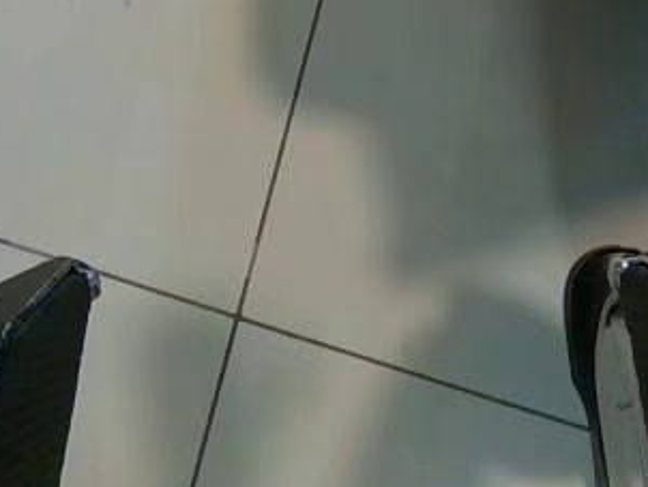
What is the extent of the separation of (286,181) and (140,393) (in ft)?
0.69

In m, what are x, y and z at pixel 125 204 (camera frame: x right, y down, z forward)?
(-0.160, -0.032, 0.702)

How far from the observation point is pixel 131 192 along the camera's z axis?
0.70 metres

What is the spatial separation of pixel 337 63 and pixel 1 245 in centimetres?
31.8

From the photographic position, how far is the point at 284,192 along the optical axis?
676 millimetres

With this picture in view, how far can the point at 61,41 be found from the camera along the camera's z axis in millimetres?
709

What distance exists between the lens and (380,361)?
67.2 centimetres

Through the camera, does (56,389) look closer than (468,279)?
Yes

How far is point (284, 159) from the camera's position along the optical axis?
67.5cm

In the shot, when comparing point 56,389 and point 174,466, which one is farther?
point 174,466

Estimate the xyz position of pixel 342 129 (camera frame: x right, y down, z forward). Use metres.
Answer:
(0.013, -0.087, 0.663)

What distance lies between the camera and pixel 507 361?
658 millimetres

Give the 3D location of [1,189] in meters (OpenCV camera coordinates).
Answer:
(-0.270, -0.045, 0.723)

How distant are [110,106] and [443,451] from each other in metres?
0.38

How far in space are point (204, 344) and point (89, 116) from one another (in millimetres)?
207

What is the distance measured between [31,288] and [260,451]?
2.021 feet

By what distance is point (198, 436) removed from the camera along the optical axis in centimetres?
70.8

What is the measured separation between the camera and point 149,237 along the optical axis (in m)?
0.70

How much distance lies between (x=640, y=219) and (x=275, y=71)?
29.0 cm

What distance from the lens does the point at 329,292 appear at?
2.214 feet
